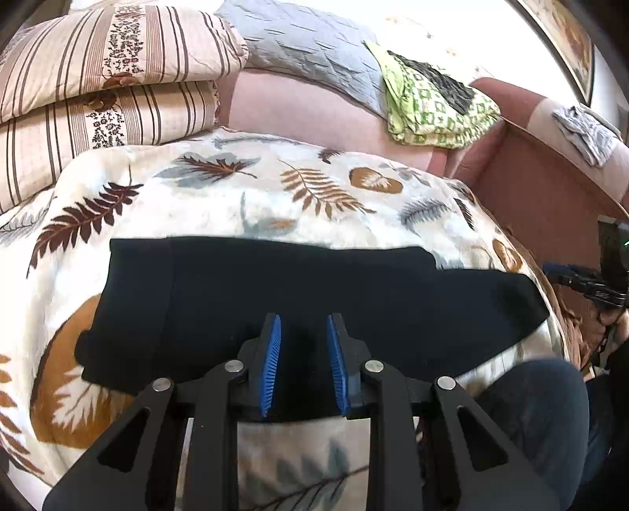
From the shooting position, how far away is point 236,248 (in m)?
0.192

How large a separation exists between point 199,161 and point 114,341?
0.977 feet

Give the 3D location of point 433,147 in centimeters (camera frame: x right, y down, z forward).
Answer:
(42.6, -35.1, 63.9)

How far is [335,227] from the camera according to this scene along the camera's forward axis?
289 mm

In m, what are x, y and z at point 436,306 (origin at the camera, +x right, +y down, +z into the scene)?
(0.137, 0.051, 0.215)

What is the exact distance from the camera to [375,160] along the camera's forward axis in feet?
1.933

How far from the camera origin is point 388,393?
0.210 feet

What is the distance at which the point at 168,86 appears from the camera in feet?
0.997

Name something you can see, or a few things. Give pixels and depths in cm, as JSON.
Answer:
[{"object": "leaf-print blanket", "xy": [244, 197], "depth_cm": 26.7}]

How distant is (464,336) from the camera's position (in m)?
0.199

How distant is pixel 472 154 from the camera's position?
650 millimetres

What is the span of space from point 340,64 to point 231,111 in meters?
0.318

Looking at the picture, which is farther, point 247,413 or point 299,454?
point 299,454

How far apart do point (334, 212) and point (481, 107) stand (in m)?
0.727

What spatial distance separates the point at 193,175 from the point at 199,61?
7.91 inches

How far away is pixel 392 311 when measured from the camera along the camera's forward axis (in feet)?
0.643

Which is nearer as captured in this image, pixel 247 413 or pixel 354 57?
pixel 247 413

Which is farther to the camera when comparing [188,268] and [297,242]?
[297,242]
